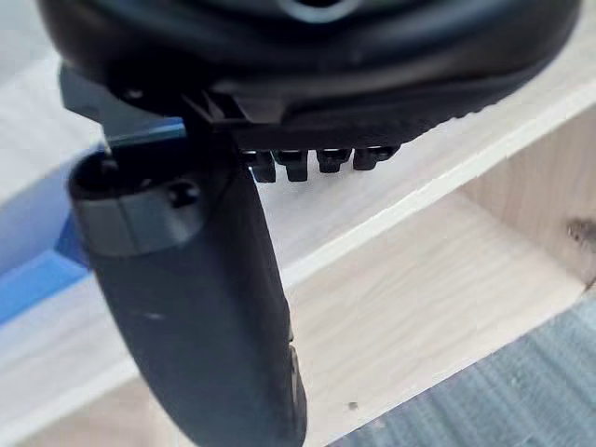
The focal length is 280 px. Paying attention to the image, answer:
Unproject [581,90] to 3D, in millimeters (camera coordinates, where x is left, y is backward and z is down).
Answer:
(-132, -130, -65)

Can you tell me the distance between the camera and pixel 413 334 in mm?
427

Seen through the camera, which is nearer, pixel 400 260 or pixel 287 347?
pixel 287 347

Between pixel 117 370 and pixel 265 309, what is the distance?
0.116 m

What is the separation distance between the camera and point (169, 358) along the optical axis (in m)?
0.063

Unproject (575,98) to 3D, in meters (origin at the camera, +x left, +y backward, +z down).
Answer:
(-0.129, -0.130, -0.061)

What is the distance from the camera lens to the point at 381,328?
43.4cm

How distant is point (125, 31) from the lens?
1.67 inches

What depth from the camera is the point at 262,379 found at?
75mm

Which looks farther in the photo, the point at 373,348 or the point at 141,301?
the point at 373,348

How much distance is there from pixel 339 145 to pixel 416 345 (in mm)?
435

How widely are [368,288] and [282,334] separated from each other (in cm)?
38.5

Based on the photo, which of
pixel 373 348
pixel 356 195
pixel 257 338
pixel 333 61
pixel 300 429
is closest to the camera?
pixel 333 61

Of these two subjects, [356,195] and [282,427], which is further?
[356,195]

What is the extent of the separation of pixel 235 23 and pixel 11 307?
0.802 ft

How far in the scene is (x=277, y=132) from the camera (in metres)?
0.065

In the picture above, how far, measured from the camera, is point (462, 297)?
1.371 feet

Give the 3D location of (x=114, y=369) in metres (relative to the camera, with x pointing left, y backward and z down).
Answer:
(0.093, -0.137, 0.069)

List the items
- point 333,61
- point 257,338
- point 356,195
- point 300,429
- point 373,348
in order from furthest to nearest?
point 373,348 → point 356,195 → point 300,429 → point 257,338 → point 333,61

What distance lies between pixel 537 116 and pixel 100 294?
25.9 centimetres

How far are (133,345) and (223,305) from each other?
0.022 m

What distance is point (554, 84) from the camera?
0.137 m

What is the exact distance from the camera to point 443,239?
1.409ft
